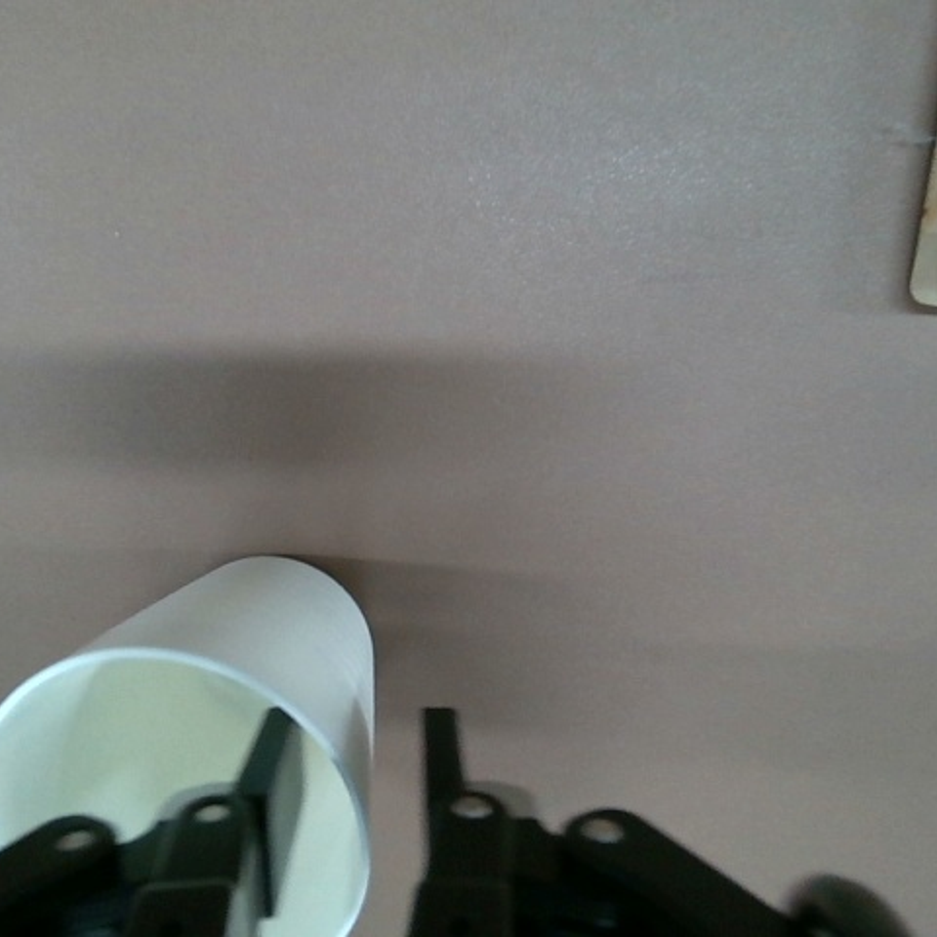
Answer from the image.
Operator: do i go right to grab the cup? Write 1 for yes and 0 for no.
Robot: 0
